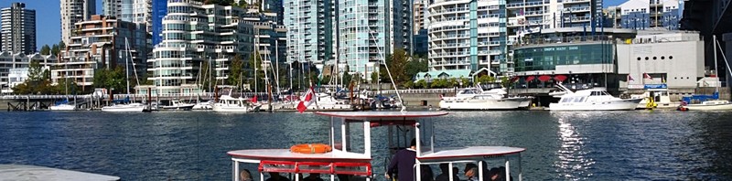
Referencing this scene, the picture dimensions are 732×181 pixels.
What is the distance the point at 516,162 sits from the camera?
20984mm

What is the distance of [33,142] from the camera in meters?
60.9

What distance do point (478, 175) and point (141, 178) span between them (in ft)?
66.9

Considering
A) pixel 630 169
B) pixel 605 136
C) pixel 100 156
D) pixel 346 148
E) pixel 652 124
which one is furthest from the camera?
pixel 652 124

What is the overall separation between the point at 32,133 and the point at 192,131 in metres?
14.8

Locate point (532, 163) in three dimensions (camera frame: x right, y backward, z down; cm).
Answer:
(782, -3950, 341)

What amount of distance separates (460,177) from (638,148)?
26702 mm

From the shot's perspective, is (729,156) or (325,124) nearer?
(729,156)

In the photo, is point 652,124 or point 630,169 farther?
point 652,124

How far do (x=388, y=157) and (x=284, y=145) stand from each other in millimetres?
30003

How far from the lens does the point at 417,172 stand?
65.5ft

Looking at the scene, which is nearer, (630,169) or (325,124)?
(630,169)

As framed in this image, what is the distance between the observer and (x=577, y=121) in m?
76.3

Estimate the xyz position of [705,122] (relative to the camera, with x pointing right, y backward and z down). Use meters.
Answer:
(27.32, -67.81, 2.61)

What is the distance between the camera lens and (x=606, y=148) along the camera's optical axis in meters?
47.4

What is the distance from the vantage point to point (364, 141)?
20078 mm

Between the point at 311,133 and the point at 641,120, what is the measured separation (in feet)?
101

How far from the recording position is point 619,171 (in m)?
36.7

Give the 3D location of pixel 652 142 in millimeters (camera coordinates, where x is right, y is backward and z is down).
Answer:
(17299, -50875, 3118)

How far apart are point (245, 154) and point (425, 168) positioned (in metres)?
4.35

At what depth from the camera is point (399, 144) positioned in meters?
21.5

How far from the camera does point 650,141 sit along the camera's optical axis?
51.7m

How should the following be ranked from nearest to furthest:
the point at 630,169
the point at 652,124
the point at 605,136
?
1. the point at 630,169
2. the point at 605,136
3. the point at 652,124
